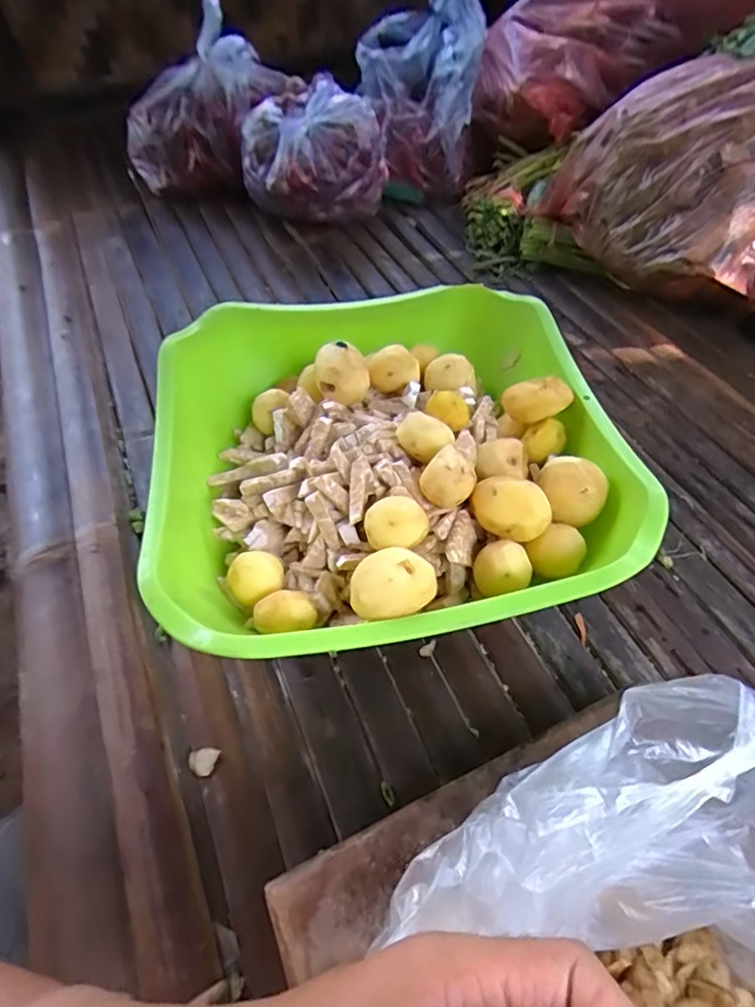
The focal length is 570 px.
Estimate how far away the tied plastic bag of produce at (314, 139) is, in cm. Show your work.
Edge pixels: (317, 74), (317, 223)
Real size ≈ 17.0 cm
Size in pixels = 223 - 74 = 149 px
Distance = focal length · real size / size in pixels = 570 · 17.0 / 149 = 65.0 cm
